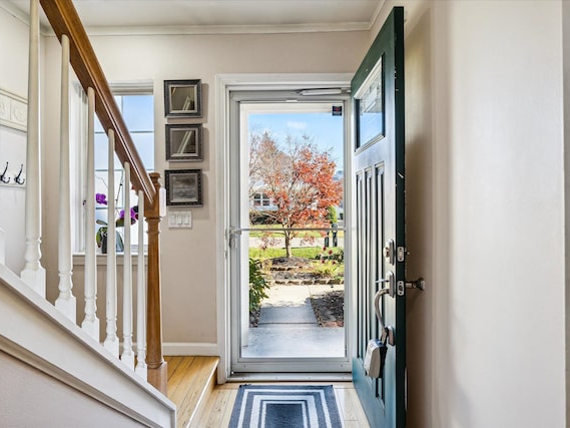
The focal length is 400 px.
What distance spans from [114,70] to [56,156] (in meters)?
0.73

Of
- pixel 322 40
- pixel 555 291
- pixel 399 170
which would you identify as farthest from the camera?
pixel 322 40

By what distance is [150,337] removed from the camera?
1690mm

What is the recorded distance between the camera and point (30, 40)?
92cm

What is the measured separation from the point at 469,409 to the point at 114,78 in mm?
2837

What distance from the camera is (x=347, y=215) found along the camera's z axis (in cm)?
292

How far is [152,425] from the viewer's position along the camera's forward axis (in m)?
1.57

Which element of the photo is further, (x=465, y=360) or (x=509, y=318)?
(x=465, y=360)

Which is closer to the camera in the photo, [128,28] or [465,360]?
[465,360]

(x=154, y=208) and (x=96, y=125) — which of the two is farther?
(x=96, y=125)

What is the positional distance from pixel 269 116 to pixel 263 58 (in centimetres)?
40

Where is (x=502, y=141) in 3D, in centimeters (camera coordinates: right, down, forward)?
(59, -20, 108)

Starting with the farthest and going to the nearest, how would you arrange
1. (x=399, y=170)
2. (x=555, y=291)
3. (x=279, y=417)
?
(x=279, y=417) → (x=399, y=170) → (x=555, y=291)

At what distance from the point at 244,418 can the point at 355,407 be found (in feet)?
2.21

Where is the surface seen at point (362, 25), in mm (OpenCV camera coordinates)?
(525, -1281, 2721)

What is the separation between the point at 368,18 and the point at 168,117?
1.51 metres

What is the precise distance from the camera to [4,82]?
8.02 feet

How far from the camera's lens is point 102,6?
253cm

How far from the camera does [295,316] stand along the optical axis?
9.86 ft

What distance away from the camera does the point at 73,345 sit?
3.39ft

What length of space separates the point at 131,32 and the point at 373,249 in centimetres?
221

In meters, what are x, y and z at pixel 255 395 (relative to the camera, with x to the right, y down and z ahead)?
(-0.19, 1.19, 2.63)

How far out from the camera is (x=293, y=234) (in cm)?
297
